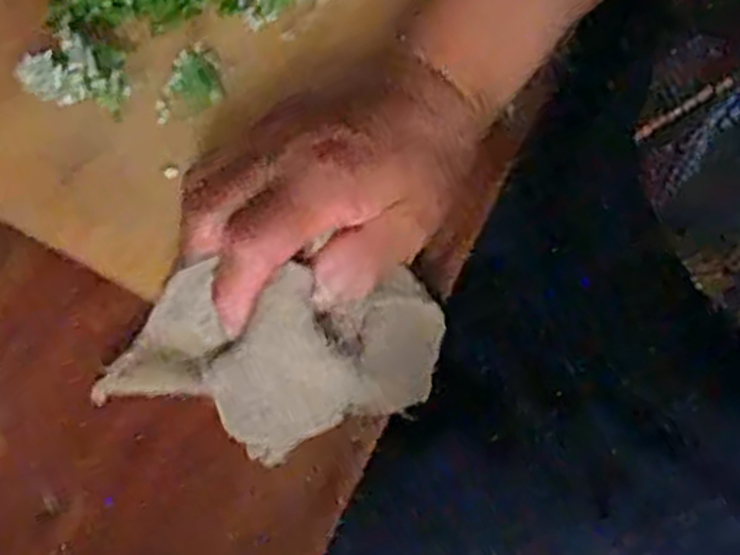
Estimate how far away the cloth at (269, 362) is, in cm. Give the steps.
Edges: (104, 369), (430, 385)
Actual size ≈ 13.5 cm
Size in the image = √((430 - 104)² + (385 - 369)²) = 326 px
Focal length ≈ 930 px
Depth = focal length × actual size / size in the image = 930 × 13.5 / 326 = 38.5 cm
